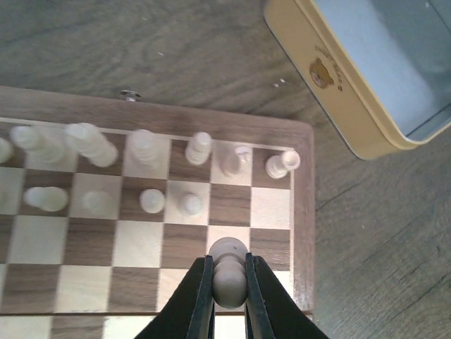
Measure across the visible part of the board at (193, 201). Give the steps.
Actual size ≈ 21.0 cm
Opposite edges: (7, 201), (313, 201)
Size in the image = 313 - 7 = 306 px
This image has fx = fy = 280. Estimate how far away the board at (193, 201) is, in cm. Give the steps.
Distance from the camera = focal length × actual size / size in the image = 280 × 21.0 / 306 = 19.2 cm
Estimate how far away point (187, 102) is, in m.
0.234
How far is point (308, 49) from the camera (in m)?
0.233
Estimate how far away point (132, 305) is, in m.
0.177
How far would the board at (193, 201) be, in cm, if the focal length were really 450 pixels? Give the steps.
Distance from the camera = focal length × actual size / size in the image = 450 × 21.0 / 306 = 30.9 cm
